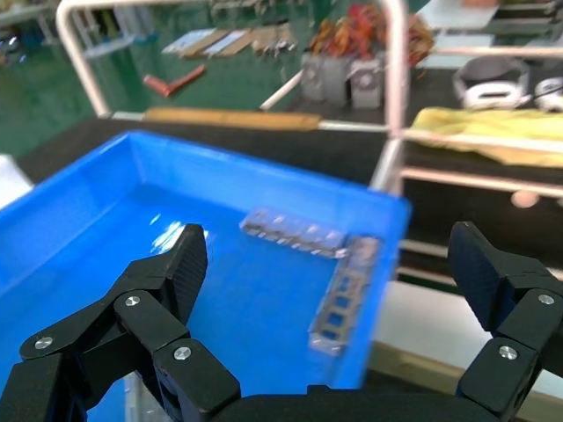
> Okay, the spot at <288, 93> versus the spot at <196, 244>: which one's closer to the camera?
The spot at <196, 244>
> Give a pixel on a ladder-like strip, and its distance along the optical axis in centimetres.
<342, 298>, 36.1 cm
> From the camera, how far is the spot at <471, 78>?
~118.2 cm
